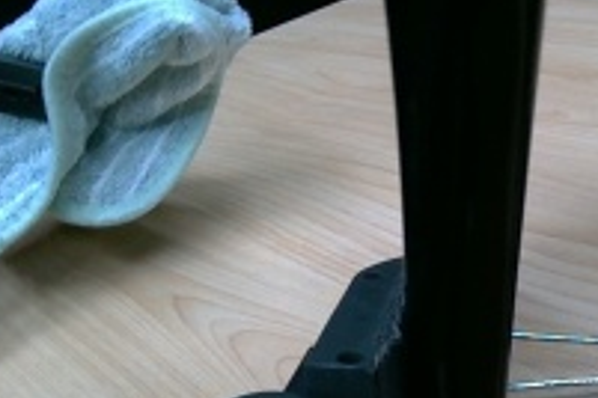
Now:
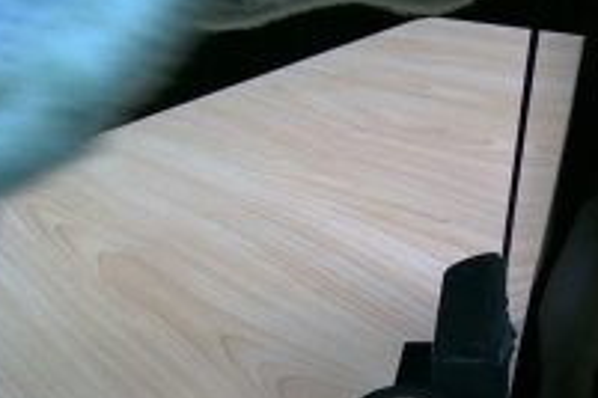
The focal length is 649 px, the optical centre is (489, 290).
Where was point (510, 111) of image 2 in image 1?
hidden
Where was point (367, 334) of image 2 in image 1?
[321, 285]
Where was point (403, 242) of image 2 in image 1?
[360, 196]
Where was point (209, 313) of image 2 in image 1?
[162, 277]
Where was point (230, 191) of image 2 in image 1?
hidden
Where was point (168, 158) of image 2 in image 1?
hidden
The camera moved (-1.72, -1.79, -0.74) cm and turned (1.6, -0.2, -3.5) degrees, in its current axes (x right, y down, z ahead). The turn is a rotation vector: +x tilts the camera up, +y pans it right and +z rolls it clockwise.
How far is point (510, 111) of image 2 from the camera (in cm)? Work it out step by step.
Match in image 1: hidden, so can't triangulate
Estimated depth ≈ 47.7 cm
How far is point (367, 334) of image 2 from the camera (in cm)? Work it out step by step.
Match in image 1: (321, 285)
Lens distortion: small
Without the rotation = (321, 285) rotated by (-1.6, 0.2, 3.5) degrees = (323, 293)
Parallax in x = 323 − 367 = -44 px
Pixels from centre = 323 − 489 = -166 px
Depth = (focal length × move right − pixels from centre × move ahead) / parallax = (649 × (-1.72) − (-166) × (-0.74)) / (-44) = (-1116.28 − 122.84) / (-44) = -1239.12 / (-44) = 28.2 cm
